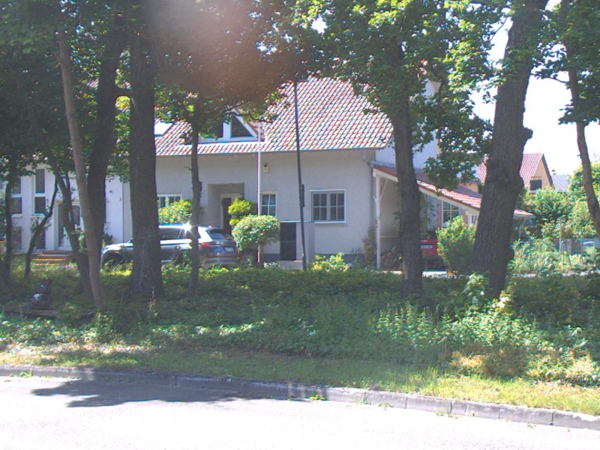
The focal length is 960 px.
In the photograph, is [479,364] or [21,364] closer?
[479,364]

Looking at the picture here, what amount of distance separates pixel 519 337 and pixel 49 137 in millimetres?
12937

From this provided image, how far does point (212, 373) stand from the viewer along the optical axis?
10.9 m

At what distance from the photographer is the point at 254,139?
3712 centimetres

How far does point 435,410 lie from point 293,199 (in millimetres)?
27769

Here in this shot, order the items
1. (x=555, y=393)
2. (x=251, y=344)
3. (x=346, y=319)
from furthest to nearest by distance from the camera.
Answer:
(x=346, y=319) → (x=251, y=344) → (x=555, y=393)

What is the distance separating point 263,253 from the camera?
3390 cm

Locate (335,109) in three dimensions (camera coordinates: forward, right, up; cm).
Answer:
(3739, 140, 429)

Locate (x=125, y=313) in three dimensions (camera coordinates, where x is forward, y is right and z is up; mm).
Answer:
(15189, -2685, -1312)

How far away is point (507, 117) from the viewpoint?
15.3 meters

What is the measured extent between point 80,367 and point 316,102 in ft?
90.4

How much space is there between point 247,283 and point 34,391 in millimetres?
10587

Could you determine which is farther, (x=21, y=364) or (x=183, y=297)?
(x=183, y=297)

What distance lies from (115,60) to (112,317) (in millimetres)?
6581

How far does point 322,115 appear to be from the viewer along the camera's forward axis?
3712 centimetres

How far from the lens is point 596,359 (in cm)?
921

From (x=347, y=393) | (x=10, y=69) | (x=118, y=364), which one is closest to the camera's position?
(x=347, y=393)

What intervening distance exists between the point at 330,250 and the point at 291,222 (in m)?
2.91

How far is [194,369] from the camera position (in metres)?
11.0

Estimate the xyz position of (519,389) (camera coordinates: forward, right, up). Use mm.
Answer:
(8831, 2055, -1466)

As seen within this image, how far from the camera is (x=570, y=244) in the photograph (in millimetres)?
35765

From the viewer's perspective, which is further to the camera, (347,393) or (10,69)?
(10,69)

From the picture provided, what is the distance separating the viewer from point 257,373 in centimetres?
1048
